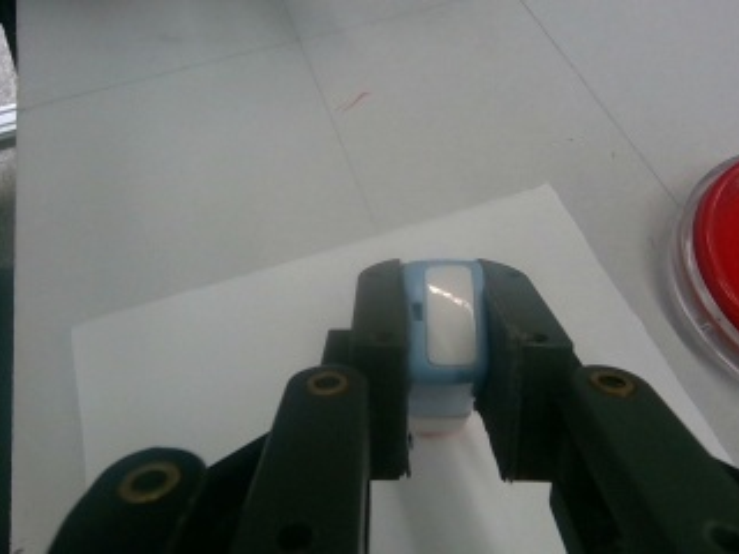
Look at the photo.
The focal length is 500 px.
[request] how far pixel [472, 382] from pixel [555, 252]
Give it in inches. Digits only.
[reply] 3.0
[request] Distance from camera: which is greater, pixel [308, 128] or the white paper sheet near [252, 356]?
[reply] pixel [308, 128]
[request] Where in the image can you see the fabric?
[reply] no fabric in this image
